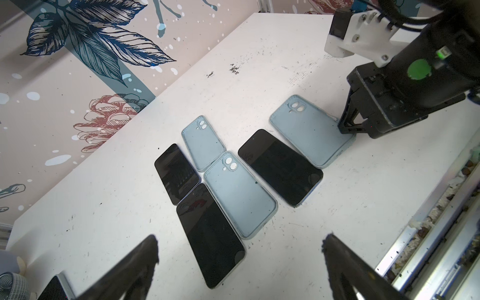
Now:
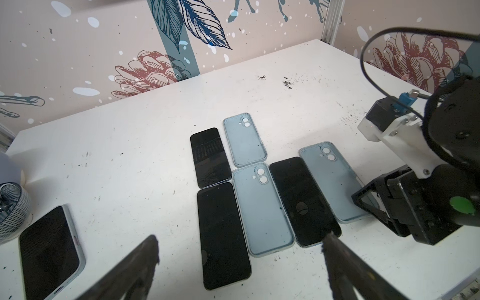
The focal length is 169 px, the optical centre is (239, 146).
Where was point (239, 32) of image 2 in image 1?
[175, 42]
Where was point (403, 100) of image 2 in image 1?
moved
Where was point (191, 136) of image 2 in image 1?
[156, 161]
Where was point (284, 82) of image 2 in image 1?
[231, 70]
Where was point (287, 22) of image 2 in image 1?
[218, 10]
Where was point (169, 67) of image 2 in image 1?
[124, 103]
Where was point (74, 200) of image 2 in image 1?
[68, 265]
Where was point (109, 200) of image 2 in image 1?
[96, 252]
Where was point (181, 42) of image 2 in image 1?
[124, 76]
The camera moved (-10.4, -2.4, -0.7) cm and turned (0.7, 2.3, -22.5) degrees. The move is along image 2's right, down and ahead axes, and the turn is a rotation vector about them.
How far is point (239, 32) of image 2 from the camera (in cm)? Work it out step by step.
Same point in image 1: (175, 42)
Lens distortion: small, but non-square pixels can throw off triangulation
Depth by eye ≈ 61.1 cm
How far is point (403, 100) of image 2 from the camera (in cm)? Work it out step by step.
Same point in image 1: it moved, so can't triangulate
Depth by eye ≈ 19.4 cm
